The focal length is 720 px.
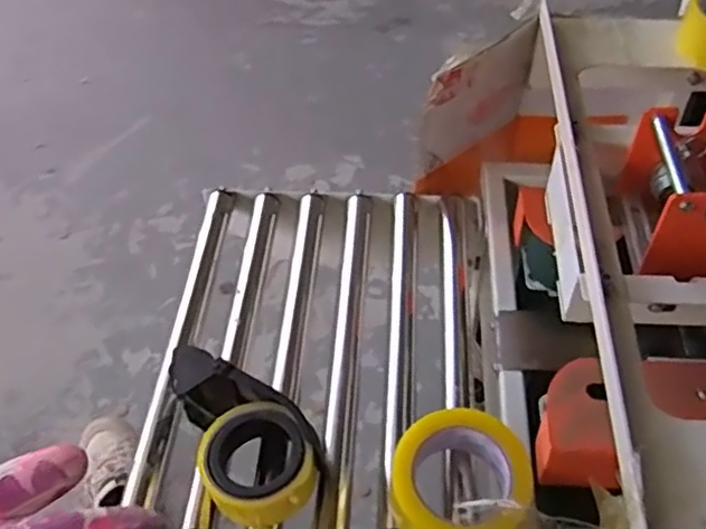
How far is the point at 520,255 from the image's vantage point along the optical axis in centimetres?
77.6

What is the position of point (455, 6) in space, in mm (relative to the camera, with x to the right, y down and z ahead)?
(356, -893, 2471)

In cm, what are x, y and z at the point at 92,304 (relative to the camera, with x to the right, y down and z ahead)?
(-55.9, 8.7, 156.6)

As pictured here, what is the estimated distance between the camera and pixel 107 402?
1.409m

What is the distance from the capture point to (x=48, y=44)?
2253mm

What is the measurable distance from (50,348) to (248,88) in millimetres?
902

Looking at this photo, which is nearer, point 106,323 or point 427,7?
point 106,323

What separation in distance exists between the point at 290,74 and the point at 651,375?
1.641m

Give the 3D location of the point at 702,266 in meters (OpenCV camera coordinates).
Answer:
(0.261, 0.002, 0.524)

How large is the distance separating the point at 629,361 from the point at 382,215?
447mm

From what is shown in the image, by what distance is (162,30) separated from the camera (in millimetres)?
2198

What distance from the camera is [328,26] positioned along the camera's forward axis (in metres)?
2.225

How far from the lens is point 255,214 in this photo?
0.866 meters

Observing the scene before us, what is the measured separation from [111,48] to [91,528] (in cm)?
220.6

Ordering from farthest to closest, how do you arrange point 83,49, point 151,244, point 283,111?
point 83,49
point 283,111
point 151,244

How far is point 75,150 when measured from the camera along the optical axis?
1.863m

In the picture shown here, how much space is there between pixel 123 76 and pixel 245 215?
1394 millimetres

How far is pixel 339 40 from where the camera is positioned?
2203 millimetres

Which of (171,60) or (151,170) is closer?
(151,170)

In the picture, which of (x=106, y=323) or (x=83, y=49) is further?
(x=83, y=49)

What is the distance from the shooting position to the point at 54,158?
1.874 meters

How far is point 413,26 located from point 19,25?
126.3cm

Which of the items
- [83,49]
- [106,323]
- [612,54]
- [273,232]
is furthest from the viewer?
[83,49]
